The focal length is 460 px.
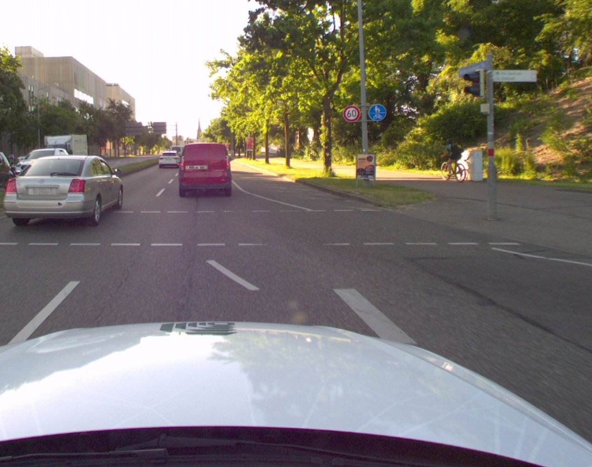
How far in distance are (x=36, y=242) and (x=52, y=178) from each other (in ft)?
3.80

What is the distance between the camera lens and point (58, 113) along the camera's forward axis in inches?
2057

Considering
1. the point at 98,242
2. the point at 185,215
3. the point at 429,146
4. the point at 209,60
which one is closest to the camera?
the point at 98,242

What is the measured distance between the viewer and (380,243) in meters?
8.28

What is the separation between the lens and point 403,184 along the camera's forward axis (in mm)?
18607

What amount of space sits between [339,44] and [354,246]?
14419 mm

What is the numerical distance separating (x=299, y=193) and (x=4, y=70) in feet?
123

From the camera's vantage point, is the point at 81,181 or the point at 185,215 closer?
the point at 81,181

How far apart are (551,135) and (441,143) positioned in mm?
5378

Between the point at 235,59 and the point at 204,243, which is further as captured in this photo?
the point at 235,59

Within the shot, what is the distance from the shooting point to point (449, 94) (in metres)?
34.8

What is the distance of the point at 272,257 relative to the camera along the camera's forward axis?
23.2 feet

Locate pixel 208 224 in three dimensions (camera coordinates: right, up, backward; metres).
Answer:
(-1.89, 0.16, -9.56)

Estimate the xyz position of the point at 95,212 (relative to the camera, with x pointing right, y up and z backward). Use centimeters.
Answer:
(-407, 35, -875)

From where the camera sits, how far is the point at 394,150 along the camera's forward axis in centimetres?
3255

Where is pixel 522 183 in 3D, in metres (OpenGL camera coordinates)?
(7.31, 1.81, -17.50)

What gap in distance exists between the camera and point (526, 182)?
17761 mm

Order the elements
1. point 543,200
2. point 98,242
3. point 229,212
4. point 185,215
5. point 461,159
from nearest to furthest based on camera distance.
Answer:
point 98,242
point 185,215
point 229,212
point 543,200
point 461,159

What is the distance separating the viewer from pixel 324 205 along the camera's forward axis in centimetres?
1302

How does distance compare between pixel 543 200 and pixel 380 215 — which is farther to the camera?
pixel 543 200

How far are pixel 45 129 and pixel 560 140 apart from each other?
2144 inches

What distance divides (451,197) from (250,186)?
7.86 meters

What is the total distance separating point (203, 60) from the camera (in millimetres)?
29275
